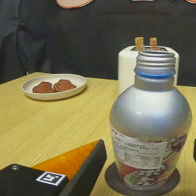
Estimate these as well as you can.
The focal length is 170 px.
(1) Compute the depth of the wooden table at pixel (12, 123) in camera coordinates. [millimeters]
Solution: 349
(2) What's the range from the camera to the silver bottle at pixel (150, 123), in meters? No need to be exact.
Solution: 0.11
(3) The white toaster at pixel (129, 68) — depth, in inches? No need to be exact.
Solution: 15
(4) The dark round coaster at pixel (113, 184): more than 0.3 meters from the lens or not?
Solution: No
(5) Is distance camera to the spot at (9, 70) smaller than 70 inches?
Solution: Yes
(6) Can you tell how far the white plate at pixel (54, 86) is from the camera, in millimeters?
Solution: 538
